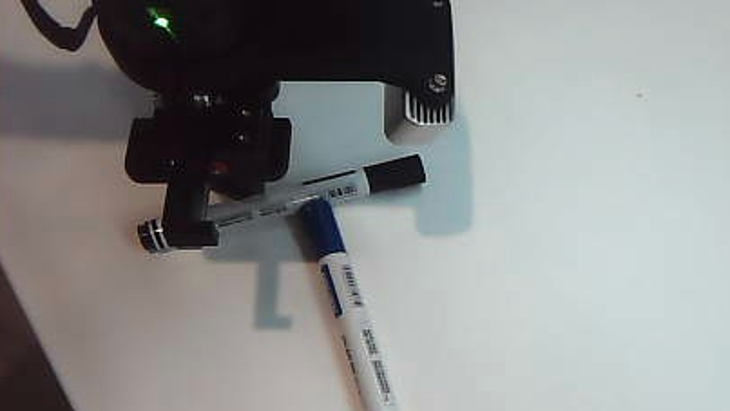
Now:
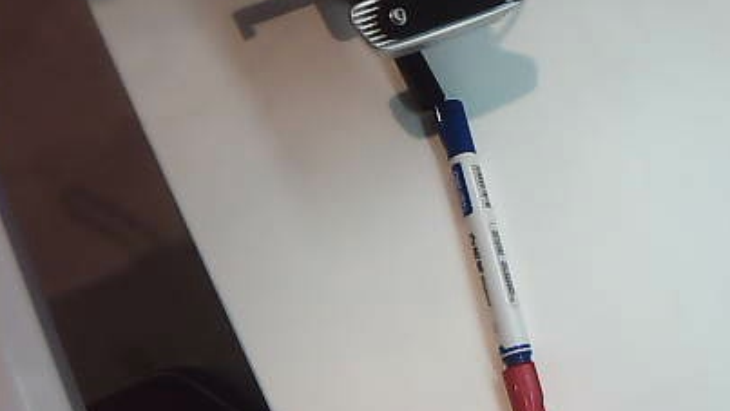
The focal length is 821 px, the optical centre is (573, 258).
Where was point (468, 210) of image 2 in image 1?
[338, 312]
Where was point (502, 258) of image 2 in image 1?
[376, 357]
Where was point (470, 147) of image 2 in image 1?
[339, 246]
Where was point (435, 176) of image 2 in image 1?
[304, 279]
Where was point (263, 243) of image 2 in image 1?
[124, 363]
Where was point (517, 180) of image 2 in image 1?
[389, 276]
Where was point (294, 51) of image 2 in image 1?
hidden
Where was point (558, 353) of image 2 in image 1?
out of view
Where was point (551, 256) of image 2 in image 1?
[427, 349]
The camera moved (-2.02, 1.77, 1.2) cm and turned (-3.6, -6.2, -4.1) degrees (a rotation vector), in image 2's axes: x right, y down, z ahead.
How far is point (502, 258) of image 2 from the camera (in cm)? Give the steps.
Match in image 1: (376, 357)
Lens distortion: small
With the camera's turn undone = (376, 357) rotated by (3.6, 6.2, 4.1) degrees = (464, 293)
Parallax in x = 464 - 502 = -38 px
Pixels from centre = 464 - 573 = -109 px
Depth = (focal length * move right - pixels from centre * move ahead) / parallax = (821 * (-2.02) - (-109) * 1.2) / (-38) = (-1658.42 - (-130.8)) / (-38) = -1527.62 / (-38) = 40.2 cm
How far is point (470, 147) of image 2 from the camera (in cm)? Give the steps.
Match in image 1: (339, 246)
Lens distortion: small
With the camera's turn undone = (339, 246) rotated by (3.6, 6.2, 4.1) degrees = (435, 182)
Parallax in x = 435 - 470 = -35 px
Pixels from centre = 435 - 573 = -138 px
Depth = (focal length * move right - pixels from centre * move ahead) / parallax = (821 * (-2.02) - (-138) * 1.2) / (-35) = (-1658.42 - (-165.6)) / (-35) = -1492.82 / (-35) = 42.7 cm
